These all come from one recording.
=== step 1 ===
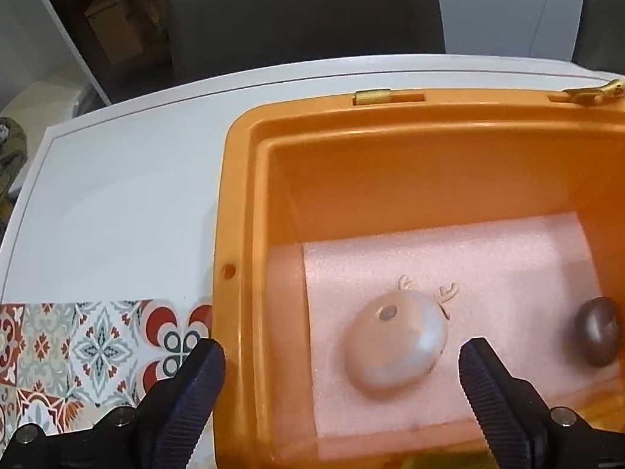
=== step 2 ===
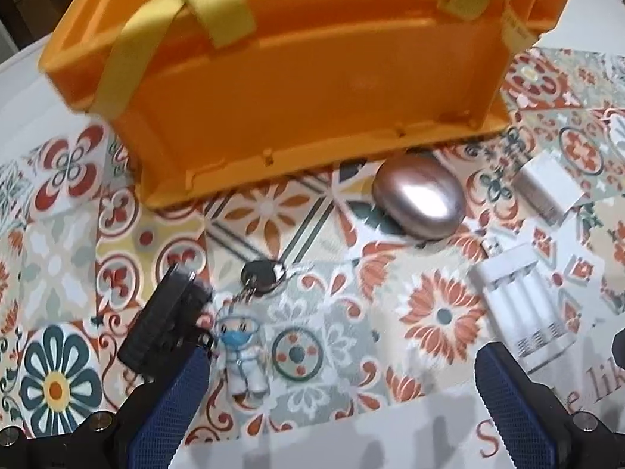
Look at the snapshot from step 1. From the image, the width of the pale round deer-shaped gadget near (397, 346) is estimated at 3 inches.
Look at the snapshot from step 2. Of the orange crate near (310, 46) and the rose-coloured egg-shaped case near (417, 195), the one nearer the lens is the orange crate.
